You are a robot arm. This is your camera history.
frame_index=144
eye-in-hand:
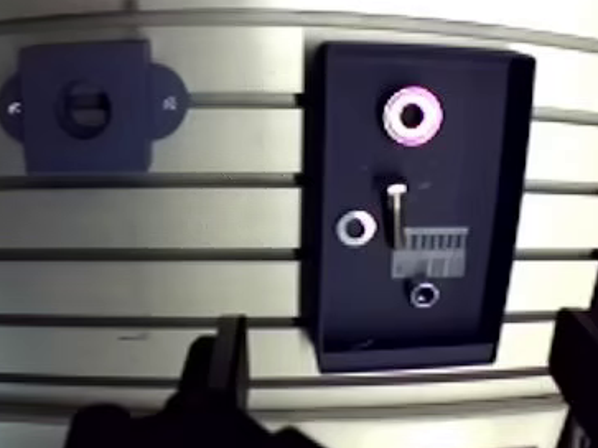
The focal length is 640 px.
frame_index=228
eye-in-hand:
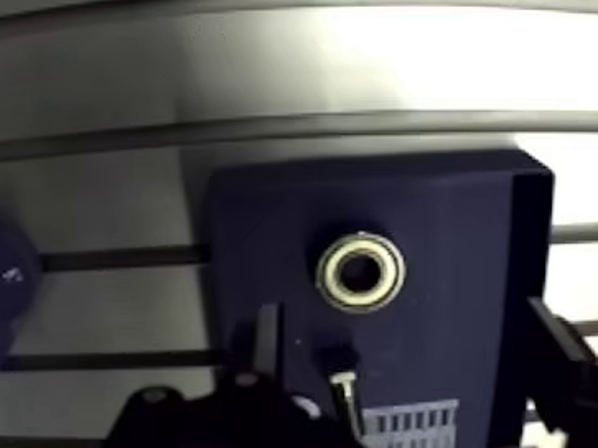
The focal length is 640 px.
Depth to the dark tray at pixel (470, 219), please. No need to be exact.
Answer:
247 mm
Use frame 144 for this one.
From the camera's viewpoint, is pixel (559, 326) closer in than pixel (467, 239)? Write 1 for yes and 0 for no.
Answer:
1
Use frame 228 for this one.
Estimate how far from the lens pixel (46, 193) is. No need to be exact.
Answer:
241 mm
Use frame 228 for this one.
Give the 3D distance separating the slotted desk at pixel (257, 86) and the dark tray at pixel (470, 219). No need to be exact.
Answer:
98 mm
